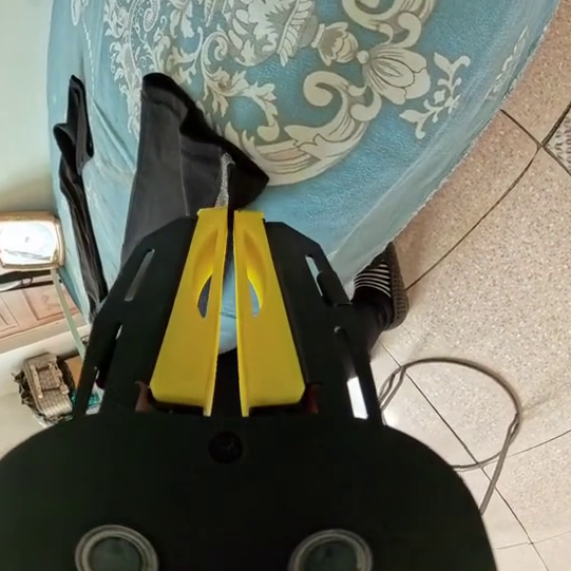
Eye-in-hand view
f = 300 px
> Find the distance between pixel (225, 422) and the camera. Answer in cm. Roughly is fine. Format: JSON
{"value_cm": 6}
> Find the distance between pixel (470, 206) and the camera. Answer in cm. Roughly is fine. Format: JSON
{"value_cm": 62}
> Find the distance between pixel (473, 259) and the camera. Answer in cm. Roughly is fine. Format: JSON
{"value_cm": 67}
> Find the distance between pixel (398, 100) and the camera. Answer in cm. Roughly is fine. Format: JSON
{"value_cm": 15}
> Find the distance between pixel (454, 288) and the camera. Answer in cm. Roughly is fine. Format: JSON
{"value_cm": 73}
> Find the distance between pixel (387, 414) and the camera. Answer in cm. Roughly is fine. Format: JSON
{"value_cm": 104}
